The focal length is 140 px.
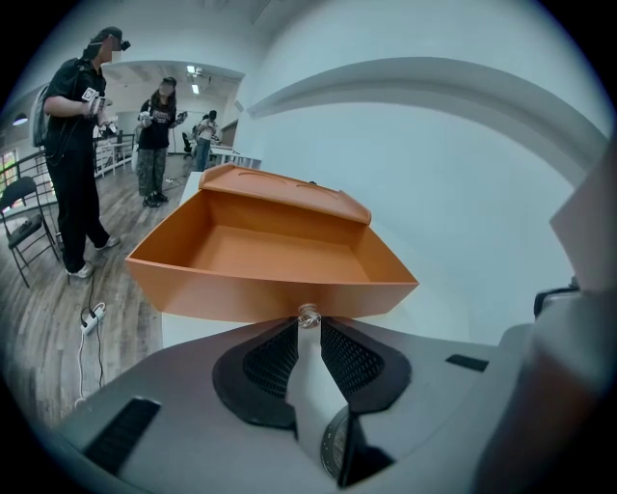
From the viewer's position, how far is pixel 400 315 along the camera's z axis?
17.2 cm

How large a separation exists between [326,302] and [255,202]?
0.422 ft

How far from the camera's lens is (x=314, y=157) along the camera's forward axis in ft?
3.071

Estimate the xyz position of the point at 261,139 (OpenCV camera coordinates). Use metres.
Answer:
(-0.636, -1.423, 1.609)

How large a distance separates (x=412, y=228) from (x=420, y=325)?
1.659 feet

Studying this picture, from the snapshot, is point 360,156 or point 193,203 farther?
point 360,156

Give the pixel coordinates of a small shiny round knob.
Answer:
[309, 315]

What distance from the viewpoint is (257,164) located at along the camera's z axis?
1.739m

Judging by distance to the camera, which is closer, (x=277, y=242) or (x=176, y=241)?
(x=176, y=241)

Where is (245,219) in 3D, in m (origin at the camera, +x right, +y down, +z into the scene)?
(-0.081, -0.035, 0.172)

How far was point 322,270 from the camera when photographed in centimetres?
16.4

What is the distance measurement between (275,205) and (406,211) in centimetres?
60.9

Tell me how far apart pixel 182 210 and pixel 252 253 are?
3.49 inches

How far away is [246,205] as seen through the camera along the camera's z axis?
0.517ft

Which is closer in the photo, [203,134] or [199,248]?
[199,248]

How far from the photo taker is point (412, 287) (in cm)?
12.9

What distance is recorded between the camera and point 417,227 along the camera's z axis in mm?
523

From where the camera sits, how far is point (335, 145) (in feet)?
2.570
